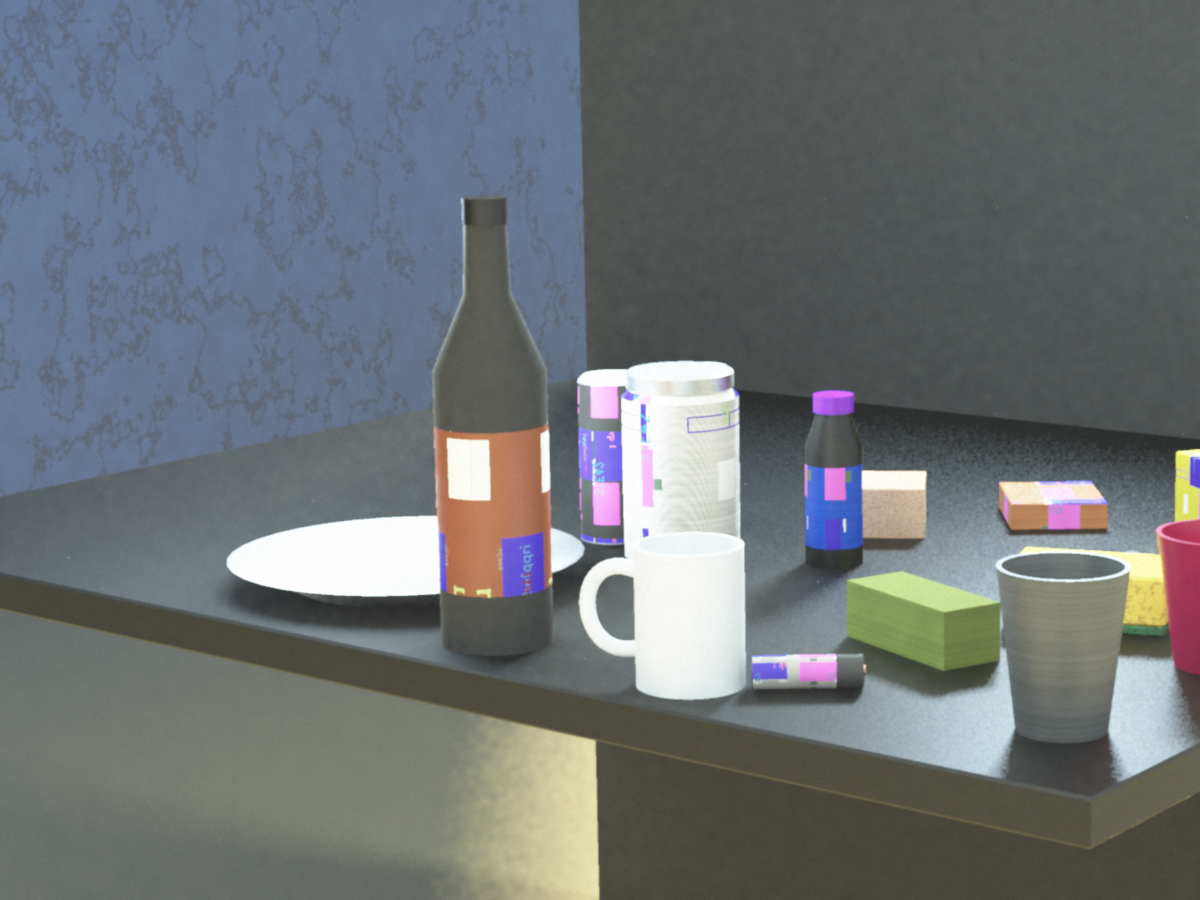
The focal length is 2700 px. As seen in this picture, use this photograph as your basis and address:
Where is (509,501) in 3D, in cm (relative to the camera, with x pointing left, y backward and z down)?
(6.0, -177.9, 3.4)

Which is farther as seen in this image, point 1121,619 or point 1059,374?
point 1059,374

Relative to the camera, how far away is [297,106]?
5544 mm

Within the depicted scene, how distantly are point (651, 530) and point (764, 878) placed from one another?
1009mm

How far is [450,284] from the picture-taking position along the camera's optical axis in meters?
6.15

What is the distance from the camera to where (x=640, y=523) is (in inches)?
79.72

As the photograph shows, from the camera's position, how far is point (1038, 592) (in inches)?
61.08

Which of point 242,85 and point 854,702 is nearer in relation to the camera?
point 854,702

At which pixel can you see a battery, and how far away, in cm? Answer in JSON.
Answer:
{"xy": [808, 671], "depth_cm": 169.0}

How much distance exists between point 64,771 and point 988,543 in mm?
1892

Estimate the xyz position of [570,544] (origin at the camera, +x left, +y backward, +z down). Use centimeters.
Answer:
(2.2, -203.3, 7.1)

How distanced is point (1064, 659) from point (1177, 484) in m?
0.62

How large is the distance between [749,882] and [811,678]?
1300 millimetres

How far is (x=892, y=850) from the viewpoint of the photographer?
2.82 m

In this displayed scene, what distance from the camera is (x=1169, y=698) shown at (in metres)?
1.66

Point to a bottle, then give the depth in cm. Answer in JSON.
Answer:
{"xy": [833, 485], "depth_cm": 201.2}

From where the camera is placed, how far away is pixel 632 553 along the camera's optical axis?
6.686 ft

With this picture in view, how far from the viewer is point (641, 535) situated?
202.6 cm

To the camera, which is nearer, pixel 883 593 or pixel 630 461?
pixel 883 593
